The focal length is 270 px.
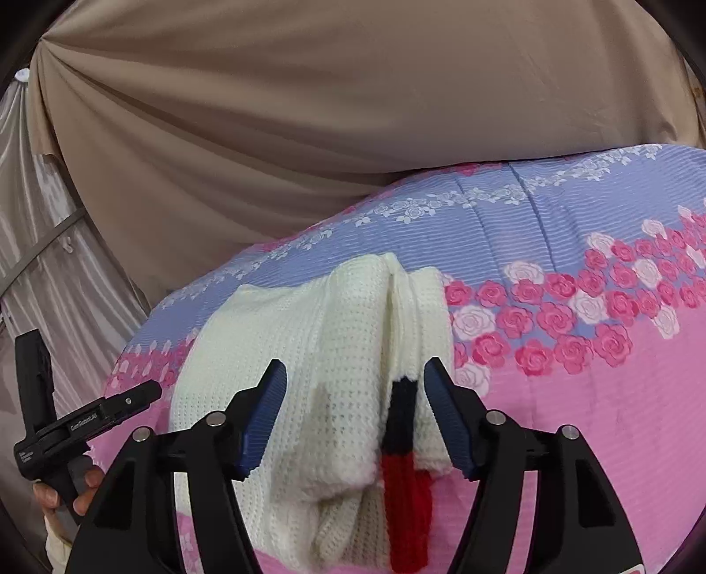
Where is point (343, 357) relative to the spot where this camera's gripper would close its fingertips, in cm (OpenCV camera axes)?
(-0.8, -0.1, 2.9)

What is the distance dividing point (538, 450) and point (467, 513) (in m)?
0.10

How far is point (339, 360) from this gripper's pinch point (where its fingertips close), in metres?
0.03

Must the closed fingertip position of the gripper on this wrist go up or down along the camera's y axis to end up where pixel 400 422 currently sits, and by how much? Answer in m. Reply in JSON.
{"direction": "down", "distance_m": 0.034}

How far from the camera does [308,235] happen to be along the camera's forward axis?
0.42 m

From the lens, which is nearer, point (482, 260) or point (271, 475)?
point (271, 475)

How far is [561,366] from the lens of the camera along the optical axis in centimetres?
15.0

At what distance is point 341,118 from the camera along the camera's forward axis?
330 mm

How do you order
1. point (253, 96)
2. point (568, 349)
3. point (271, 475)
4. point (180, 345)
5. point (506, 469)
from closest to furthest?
point (506, 469), point (271, 475), point (568, 349), point (253, 96), point (180, 345)

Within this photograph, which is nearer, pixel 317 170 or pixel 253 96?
pixel 253 96

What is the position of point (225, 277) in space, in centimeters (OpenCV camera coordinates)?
(-24.1, -3.7, 46.8)

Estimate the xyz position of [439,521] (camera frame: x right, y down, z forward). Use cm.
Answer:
(5.0, 13.3, 11.6)

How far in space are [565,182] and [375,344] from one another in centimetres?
33.5

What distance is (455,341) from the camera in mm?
212

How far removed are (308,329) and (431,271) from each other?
0.410 feet

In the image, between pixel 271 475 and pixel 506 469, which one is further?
pixel 271 475

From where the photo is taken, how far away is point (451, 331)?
22.0 centimetres

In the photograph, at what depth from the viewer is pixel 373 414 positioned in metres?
0.14

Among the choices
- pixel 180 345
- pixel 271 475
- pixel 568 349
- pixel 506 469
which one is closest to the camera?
pixel 506 469

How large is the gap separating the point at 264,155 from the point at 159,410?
1.489 ft

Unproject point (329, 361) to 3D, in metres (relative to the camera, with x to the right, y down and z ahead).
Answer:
(-0.015, 0.038, 0.160)

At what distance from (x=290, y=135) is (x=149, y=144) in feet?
1.08

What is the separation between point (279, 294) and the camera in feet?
0.88

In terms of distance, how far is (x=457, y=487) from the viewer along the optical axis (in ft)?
0.41

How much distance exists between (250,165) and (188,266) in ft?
1.21

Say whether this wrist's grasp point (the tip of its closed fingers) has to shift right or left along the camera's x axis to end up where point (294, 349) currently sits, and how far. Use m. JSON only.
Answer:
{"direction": "left", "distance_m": 0.044}

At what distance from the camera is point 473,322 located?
21.5 centimetres
